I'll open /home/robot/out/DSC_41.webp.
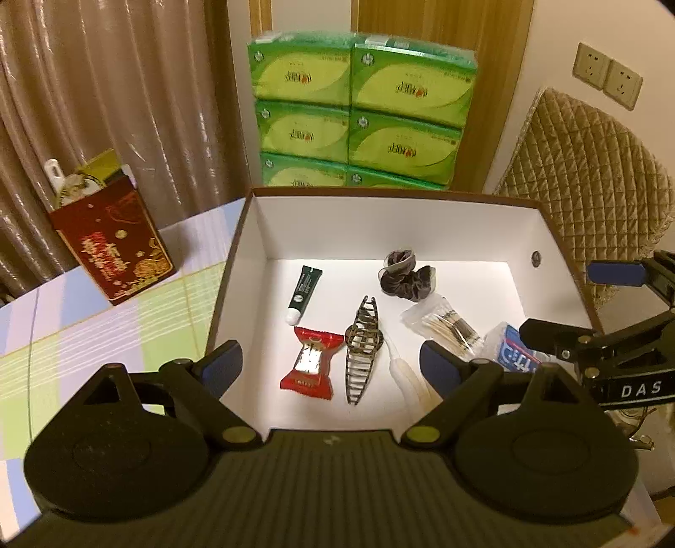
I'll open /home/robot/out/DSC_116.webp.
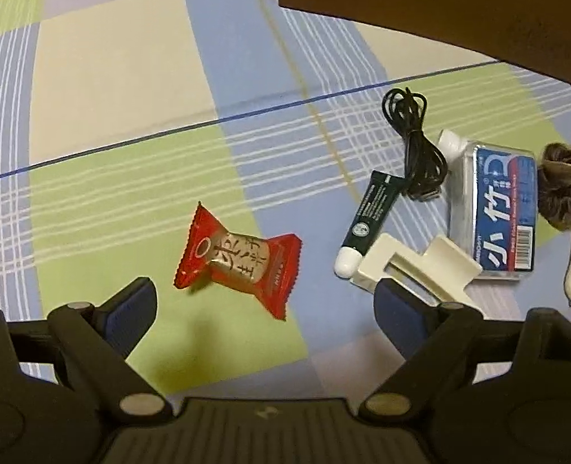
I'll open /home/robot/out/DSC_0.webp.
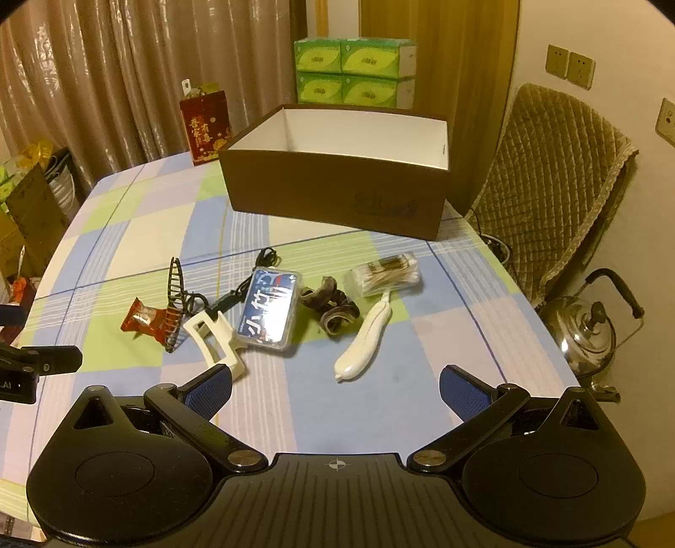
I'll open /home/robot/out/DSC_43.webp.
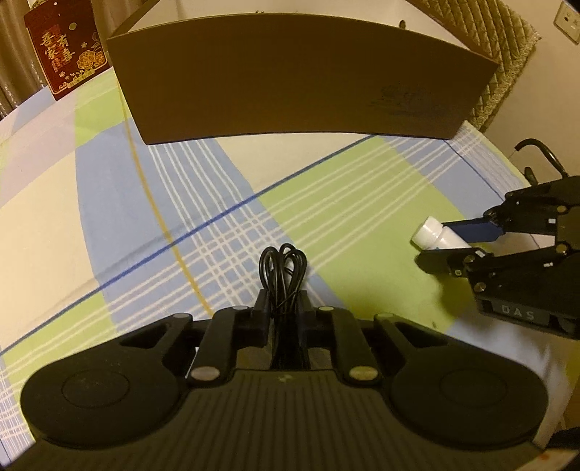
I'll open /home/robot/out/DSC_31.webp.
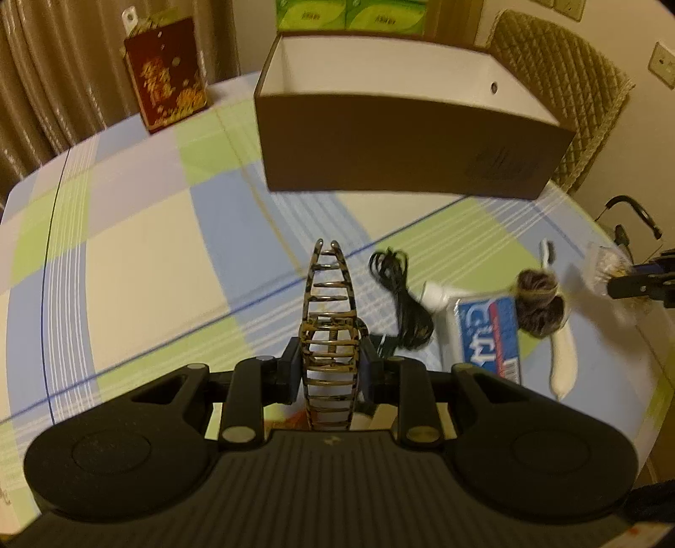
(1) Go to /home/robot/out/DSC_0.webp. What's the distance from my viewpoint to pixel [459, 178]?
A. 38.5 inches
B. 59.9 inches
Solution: A.
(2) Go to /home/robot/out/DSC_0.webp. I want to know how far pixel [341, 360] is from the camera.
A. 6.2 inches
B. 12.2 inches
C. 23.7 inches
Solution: B.
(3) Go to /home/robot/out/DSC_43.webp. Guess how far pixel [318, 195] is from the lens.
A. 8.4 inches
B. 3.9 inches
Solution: A.
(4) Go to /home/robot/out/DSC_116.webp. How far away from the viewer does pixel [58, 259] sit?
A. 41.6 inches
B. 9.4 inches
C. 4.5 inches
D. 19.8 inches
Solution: B.
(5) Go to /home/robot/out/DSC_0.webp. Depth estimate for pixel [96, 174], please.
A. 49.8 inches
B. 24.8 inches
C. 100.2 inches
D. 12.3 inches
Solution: A.
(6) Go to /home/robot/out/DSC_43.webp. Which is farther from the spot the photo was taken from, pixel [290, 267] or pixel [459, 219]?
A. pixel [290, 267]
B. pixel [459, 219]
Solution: B.
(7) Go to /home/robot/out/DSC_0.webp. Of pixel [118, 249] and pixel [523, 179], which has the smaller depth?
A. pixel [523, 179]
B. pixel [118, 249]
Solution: B.
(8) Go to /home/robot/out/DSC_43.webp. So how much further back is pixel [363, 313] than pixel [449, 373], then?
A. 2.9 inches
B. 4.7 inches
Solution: B.
